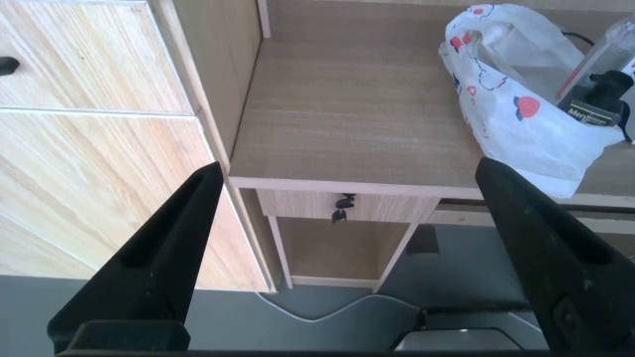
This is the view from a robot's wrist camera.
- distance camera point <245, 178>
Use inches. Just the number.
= 18.0
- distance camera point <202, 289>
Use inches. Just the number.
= 41.6
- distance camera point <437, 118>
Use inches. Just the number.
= 20.6
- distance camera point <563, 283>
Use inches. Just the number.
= 3.2
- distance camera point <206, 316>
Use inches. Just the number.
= 39.9
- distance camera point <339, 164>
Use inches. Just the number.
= 18.4
